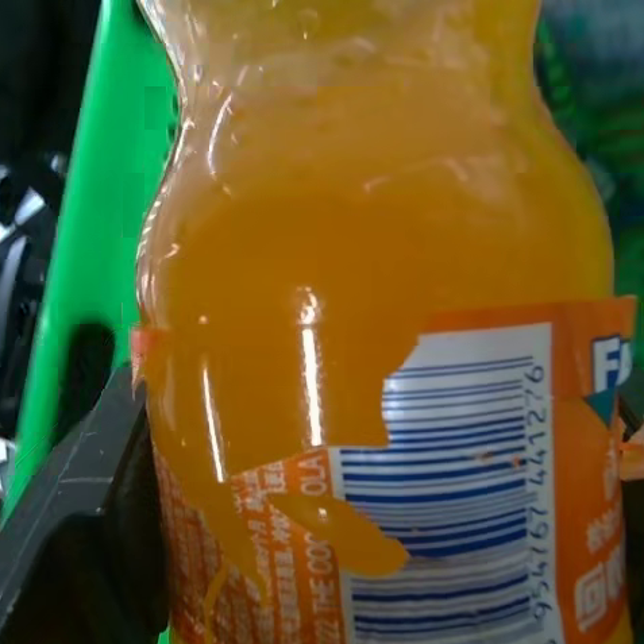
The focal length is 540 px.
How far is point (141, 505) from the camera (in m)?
0.065
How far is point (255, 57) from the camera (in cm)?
6.4
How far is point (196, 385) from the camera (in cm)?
6.0
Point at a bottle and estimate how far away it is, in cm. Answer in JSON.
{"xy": [346, 289], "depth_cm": 5.6}
